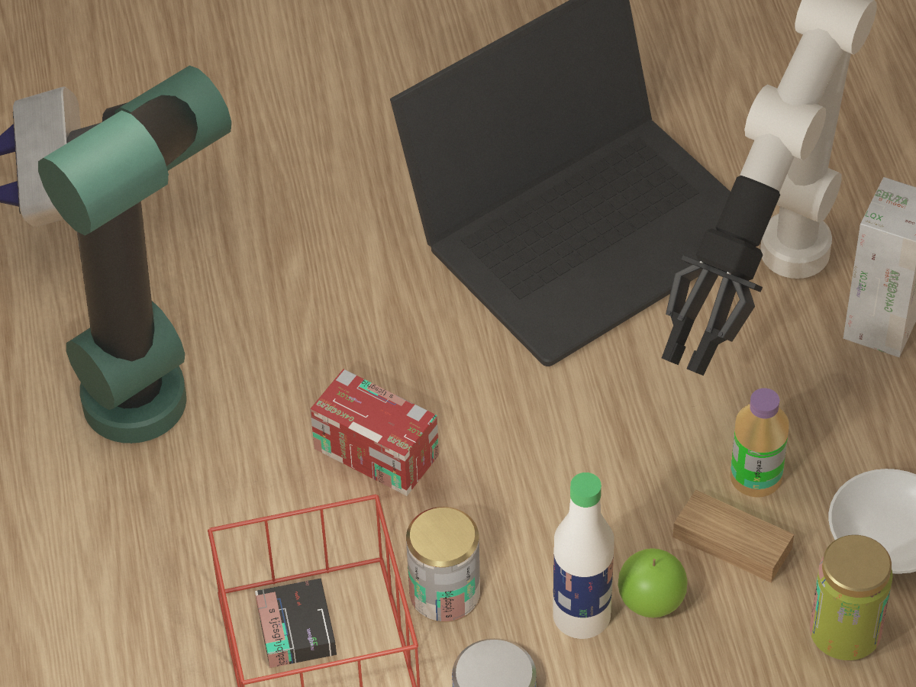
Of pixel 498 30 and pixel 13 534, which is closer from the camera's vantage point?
pixel 13 534

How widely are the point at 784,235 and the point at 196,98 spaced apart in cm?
67.9

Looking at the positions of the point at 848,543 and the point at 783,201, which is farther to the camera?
the point at 783,201

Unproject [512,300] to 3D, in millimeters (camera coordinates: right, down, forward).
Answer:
(62, -49, 3030)

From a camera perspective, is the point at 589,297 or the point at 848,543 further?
the point at 589,297

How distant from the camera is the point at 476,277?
120.17 inches

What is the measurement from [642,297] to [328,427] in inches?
16.04

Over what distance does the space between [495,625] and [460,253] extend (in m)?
0.497

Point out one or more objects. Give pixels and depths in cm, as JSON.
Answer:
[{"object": "block", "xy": [733, 536], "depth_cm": 280.7}, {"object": "bottle", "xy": [583, 562], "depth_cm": 265.5}]

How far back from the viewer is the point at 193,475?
2901mm

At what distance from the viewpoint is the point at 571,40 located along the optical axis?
10.097 feet

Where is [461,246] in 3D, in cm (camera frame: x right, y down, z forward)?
(0.4, -11.2, 308.2)

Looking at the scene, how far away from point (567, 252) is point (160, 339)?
0.499 meters

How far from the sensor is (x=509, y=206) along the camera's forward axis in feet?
10.230

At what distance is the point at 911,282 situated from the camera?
2.883 m

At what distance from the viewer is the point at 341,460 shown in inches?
114.34

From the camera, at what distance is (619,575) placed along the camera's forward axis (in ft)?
9.063

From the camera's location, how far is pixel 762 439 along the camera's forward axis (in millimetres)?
2794
